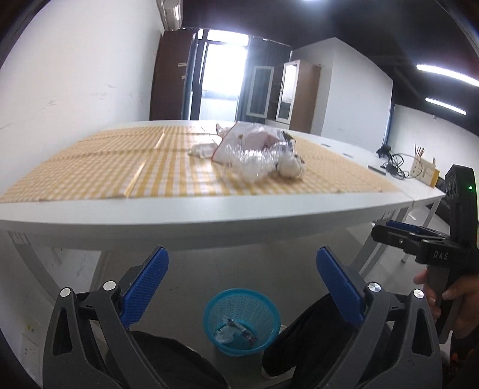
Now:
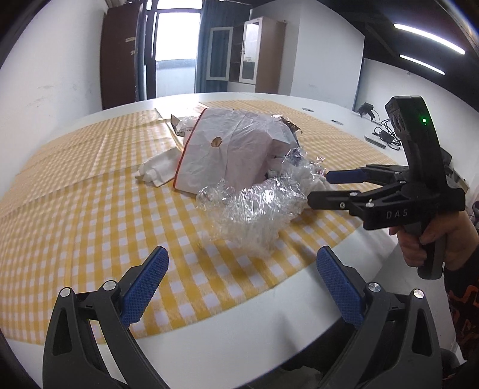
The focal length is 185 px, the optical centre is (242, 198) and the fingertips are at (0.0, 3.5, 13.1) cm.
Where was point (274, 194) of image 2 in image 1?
[263, 155]
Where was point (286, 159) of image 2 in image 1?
[275, 145]
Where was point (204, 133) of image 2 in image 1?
[235, 133]
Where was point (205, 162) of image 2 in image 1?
[232, 146]
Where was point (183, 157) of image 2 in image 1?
[220, 143]
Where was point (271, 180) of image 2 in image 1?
[264, 151]
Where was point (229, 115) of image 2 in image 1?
[250, 125]
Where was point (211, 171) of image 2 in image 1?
[235, 151]
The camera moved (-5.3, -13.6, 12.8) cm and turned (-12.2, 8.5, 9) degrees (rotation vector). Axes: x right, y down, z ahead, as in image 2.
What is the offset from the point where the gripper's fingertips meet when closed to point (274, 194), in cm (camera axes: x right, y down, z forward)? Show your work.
In image 1: (263, 155)
Lens distortion: small
Without the rotation = (263, 155) rotated by (12.2, -8.5, -9) degrees = (225, 110)
Parallax in y = 110 - 194 = -84 px
Pixels from centre = 110 - 198 = -88 px
Depth = (focal length × move down - pixels from centre × move ahead) / parallax = (185 × (-13.6) - (-88) × 12.8) / (-84) = (-2516 - (-1126.4)) / (-84) = -1389.6 / (-84) = 16.5 cm
Right of the camera = (x - centre x) × depth / focal length = (274 - 242) × 16.5 / 185 = 2.9 cm
Down from the camera = (y - centre y) × depth / focal length = (194 - 198) × 16.5 / 185 = -0.4 cm
From the fingertips = (right, down, depth) - fingertips = (2.9, -0.4, 16.5) - (0.0, 3.5, 13.1) = (2.9, -3.9, 3.4) cm
Is that point where the fingertips would close? no
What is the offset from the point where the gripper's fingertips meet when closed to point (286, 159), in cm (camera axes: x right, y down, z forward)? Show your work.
In image 1: (275, 145)
Lens distortion: small
Without the rotation = (275, 145) rotated by (12.2, -8.5, -9) degrees = (236, 97)
Parallax in y = 97 - 159 = -62 px
Pixels from centre = 97 - 198 = -101 px
Depth = (focal length × move down - pixels from centre × move ahead) / parallax = (185 × (-13.6) - (-101) × 12.8) / (-62) = (-2516 - (-1292.8)) / (-62) = -1223.2 / (-62) = 19.7 cm
Right of the camera ≈ 4.9 cm
Down from the camera ≈ -4.4 cm
From the fingertips = (right, down, depth) - fingertips = (4.9, -4.4, 19.7) - (0.0, 3.5, 13.1) = (4.9, -7.9, 6.6) cm
Is that point where the fingertips would close? no
